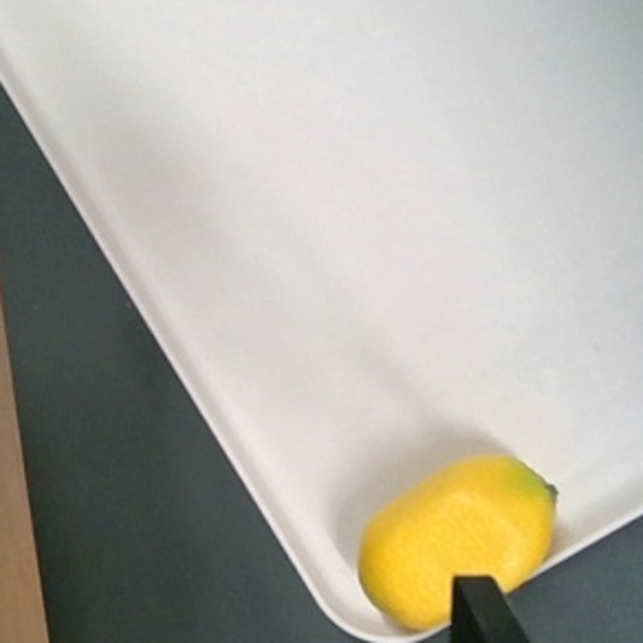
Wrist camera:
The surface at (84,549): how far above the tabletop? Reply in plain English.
Relative to the tabletop, the height of the surface at (84,549) is 0.000 metres.
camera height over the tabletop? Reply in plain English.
The camera is 0.373 metres above the tabletop.
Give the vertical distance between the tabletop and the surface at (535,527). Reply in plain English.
The surface at (535,527) is 0.041 metres above the tabletop.
